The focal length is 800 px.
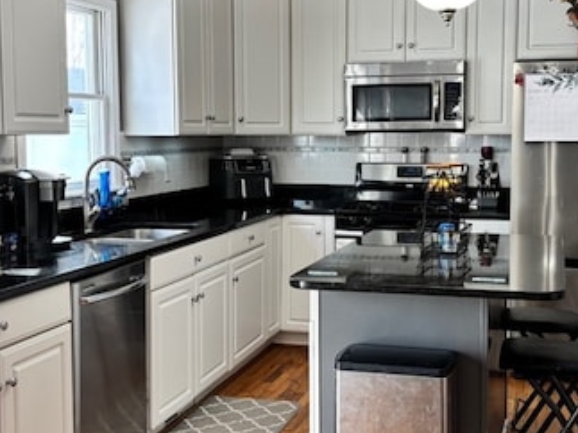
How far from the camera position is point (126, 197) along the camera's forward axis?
13.8 ft

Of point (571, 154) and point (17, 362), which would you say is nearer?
point (17, 362)

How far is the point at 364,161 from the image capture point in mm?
5445

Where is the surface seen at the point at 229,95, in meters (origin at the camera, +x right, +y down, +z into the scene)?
(-0.37, -0.76, 5.02)

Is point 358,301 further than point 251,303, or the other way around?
point 251,303

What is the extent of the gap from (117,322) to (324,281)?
99 cm

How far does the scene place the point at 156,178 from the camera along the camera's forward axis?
4.78 meters

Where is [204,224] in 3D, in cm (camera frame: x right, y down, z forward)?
(-43, 4, 417)

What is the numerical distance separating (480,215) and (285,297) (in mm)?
1318

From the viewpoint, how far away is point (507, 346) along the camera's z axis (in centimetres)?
290

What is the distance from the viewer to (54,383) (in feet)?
9.21

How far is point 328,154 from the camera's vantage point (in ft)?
18.2

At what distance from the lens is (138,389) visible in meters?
3.37

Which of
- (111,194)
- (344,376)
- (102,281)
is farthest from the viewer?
(111,194)

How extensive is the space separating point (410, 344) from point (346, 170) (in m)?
2.89

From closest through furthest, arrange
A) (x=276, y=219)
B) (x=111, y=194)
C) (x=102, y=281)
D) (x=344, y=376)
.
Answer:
(x=344, y=376) → (x=102, y=281) → (x=111, y=194) → (x=276, y=219)

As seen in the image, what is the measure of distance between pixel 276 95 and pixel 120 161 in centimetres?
148

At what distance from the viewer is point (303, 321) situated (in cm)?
501

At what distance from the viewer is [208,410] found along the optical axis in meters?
4.03

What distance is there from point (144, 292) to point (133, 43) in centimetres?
161

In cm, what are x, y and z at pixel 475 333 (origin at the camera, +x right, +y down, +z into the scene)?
(63, 39, 265)

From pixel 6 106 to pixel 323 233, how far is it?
2373 millimetres
